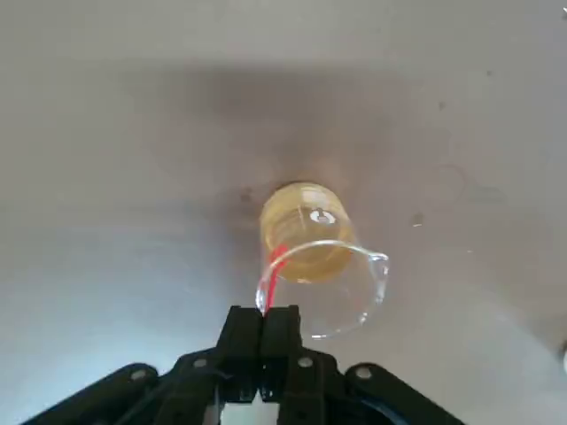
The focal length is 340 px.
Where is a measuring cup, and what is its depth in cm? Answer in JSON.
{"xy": [314, 266], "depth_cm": 26.9}
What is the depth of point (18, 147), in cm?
24.4
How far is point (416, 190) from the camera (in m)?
0.284
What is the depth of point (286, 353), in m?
0.104
